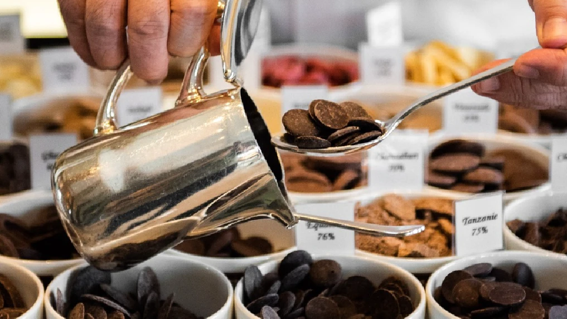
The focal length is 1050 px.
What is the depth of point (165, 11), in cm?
59.6
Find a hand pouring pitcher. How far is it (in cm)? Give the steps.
Pixel: (180, 162)
Opposite edges: (76, 245), (252, 102)
Size in pixels = sqrt((252 - 76)^2 + (245 - 102)^2) = 227 px
True size: about 12.1 cm
Distance from the camera = focal length * true size / size in pixels = 1050 * 12.1 / 227 = 56.0 cm
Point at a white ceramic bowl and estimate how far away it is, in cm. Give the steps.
Pixel: (246, 231)
Opposite edges: (173, 254), (294, 232)
Size in pixels = sqrt((294 - 173)^2 + (254 - 232)^2) = 123 px
True size: about 8.5 cm
Distance from the camera = focal length * true size / size in pixels = 1050 * 8.5 / 123 = 72.6 cm
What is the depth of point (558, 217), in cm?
73.5
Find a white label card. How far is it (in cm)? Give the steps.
Pixel: (478, 225)
Opposite edges: (466, 255), (489, 194)
Size in pixels = sqrt((489 - 466)^2 + (255 - 194)^2) = 65 px
True size: about 4.3 cm
Distance from the camera = focal length * true size / size in pixels = 1050 * 4.3 / 65 = 69.5 cm
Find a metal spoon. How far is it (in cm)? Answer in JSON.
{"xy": [454, 88], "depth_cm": 56.9}
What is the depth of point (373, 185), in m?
0.755
